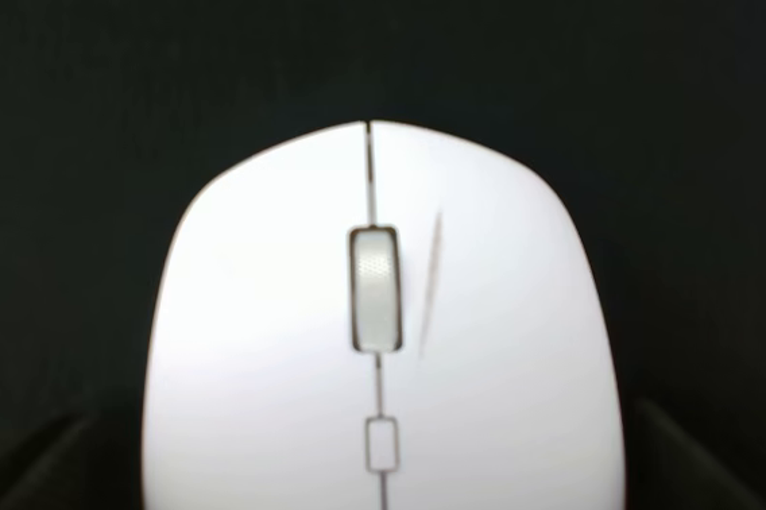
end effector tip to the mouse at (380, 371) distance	2.6 centimeters.
